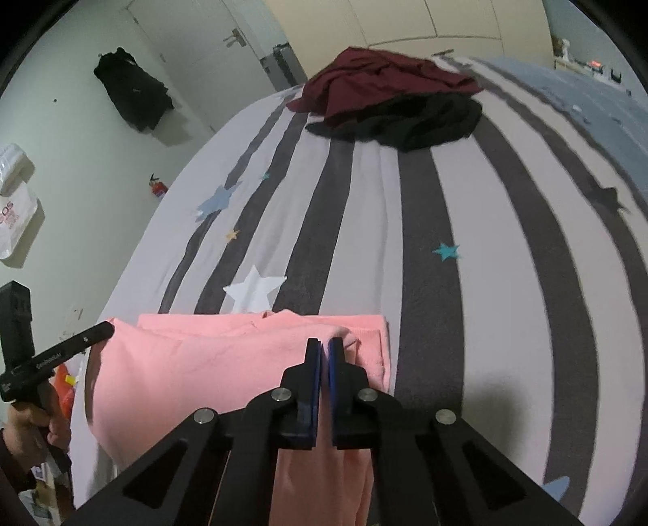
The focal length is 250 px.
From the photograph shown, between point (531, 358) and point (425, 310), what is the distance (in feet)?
0.253

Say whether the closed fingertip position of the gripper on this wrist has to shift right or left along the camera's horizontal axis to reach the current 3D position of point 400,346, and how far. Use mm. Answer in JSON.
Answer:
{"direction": "right", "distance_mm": 45}

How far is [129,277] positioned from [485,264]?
54.7 cm

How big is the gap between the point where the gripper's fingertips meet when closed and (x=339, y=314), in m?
0.045

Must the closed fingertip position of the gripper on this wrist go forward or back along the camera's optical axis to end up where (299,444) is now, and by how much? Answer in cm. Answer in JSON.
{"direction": "back", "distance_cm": 6.5}

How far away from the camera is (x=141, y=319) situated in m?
0.246

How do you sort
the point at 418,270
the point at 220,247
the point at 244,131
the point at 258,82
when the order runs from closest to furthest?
the point at 418,270
the point at 220,247
the point at 244,131
the point at 258,82

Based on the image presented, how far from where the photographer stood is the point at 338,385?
0.088 meters

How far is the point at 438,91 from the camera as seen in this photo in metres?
0.263

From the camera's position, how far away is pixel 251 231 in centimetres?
26.7

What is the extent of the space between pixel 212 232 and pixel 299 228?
14.6 cm

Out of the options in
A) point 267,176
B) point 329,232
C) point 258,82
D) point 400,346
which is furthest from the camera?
point 258,82

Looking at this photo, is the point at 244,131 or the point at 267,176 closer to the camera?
the point at 267,176

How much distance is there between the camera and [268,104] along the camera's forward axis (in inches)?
25.40

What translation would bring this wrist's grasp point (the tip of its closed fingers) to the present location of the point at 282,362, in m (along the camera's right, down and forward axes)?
(-0.027, 0.013, 0.015)

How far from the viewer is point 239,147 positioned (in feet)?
1.585

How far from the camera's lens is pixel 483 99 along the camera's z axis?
26.6cm

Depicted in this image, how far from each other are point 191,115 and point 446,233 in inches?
99.95

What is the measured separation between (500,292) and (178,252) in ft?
1.277

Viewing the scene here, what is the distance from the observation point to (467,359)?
0.123 meters

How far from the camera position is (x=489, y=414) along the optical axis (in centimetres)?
10.1

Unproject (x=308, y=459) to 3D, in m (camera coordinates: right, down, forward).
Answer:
(-0.009, 0.095, 0.109)

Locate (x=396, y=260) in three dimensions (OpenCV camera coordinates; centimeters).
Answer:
(5.2, -1.5, 17.8)

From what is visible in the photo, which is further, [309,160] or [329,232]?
[309,160]

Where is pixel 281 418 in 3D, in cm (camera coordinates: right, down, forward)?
(-1.4, 4.4, 7.2)

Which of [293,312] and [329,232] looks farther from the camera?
[329,232]

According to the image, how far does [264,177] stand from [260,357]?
0.912 feet
